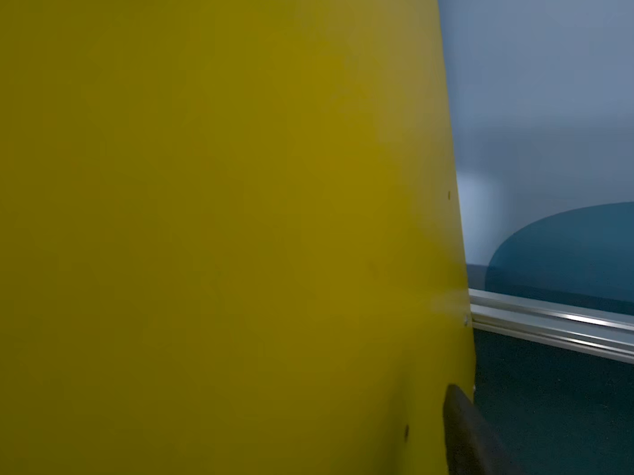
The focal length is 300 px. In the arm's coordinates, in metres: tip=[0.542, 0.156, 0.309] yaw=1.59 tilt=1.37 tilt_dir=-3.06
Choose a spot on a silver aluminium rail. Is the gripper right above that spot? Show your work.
Silver aluminium rail: at (627, 339)
Going straight down, the gripper lands: below the picture
Error right in the picture ~ 0.187 m
Error up in the picture ~ 0.107 m
Picture right, in the arm's axes = (cos(yaw), sin(yaw)) = (cos(1.59), sin(1.59)) = (-0.019, 1.000)
Picture up, in the arm's axes = (-sin(yaw), cos(yaw)) = (-1.000, -0.019)
Move = error right * picture right + error up * picture up = 0.187 * (-0.019, 1.000) + 0.107 * (-1.000, -0.019) = (-0.111, 0.185) m
Target = tip + move = (0.542, 0.156) + (-0.111, 0.185) = (0.431, 0.341) m
Length of the move = sqrt((-0.111)**2 + 0.185**2) = 0.216 m
Lined up (within 0.02 m)? 0.216 >= 0.02, so no
